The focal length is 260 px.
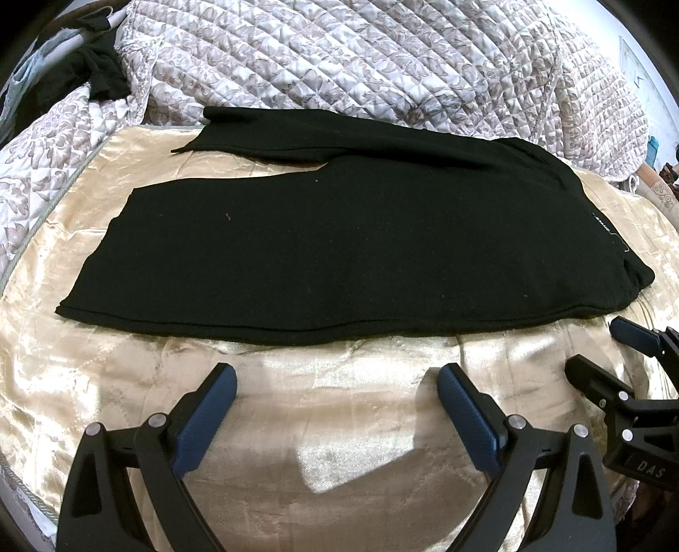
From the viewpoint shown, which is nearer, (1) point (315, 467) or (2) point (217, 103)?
(1) point (315, 467)

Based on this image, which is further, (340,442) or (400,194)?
(400,194)

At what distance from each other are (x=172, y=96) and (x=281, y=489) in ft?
1.663

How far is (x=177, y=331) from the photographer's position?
0.115 metres

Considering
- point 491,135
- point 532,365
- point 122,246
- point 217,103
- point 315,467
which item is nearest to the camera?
point 315,467

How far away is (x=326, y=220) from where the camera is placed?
172 mm

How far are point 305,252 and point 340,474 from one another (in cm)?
11.8

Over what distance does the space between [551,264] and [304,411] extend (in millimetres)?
193

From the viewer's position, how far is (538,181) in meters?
0.237

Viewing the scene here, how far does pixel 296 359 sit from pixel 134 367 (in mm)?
89

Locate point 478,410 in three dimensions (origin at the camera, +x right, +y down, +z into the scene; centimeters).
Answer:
(4.8, 4.0, 7.1)

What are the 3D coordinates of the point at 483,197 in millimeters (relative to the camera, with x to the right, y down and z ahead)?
(136, -86, 200)

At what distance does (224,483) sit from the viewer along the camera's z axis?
7.5cm

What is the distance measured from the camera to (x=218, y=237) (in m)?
0.163

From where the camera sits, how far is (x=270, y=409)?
0.098 m

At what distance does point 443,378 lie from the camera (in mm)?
98

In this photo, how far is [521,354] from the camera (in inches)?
4.31

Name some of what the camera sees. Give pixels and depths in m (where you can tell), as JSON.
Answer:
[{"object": "tiny reddish fleck", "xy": [228, 216], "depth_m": 0.179}, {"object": "shiny gold satin cover", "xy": [339, 424], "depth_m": 0.094}, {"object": "quilted floral bedspread", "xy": [361, 55]}, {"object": "dark garment", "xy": [104, 71]}]
